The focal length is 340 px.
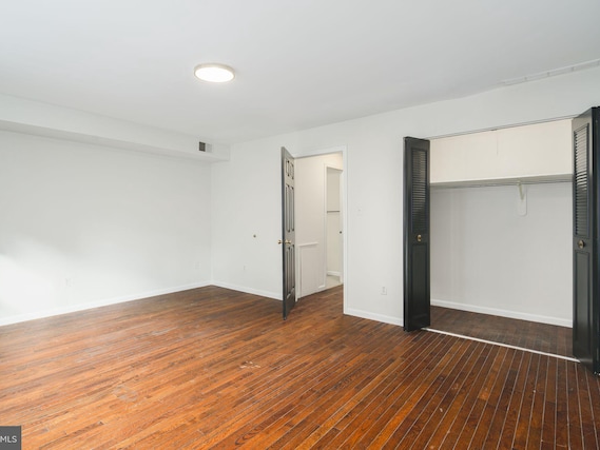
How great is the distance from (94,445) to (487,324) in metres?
4.14

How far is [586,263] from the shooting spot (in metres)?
2.91

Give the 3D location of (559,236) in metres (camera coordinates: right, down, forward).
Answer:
(3.06, 0.14, 4.15)

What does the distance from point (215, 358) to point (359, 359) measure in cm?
133

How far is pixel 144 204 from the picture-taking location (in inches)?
213

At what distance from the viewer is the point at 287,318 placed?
14.4ft

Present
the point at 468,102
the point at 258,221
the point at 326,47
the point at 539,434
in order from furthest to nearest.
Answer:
the point at 258,221, the point at 468,102, the point at 326,47, the point at 539,434

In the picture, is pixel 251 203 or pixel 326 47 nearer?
pixel 326 47

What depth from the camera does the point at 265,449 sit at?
1927 mm

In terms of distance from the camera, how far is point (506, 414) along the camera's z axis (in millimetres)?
2318

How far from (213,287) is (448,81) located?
493 cm

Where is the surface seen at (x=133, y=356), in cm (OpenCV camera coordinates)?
(-159, 126, 317)

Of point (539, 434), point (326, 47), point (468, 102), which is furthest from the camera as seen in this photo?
point (468, 102)

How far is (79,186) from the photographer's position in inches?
183

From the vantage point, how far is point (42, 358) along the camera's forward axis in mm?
3089

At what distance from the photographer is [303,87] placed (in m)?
3.39

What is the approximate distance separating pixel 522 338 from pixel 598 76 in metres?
2.59

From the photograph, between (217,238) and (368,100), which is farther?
(217,238)

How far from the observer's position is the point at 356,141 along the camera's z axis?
447cm

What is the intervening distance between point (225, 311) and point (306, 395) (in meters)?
2.45

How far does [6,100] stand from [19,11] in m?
1.95

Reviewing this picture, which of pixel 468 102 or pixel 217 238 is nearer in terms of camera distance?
pixel 468 102

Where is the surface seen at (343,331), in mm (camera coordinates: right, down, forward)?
(490, 1223, 3922)
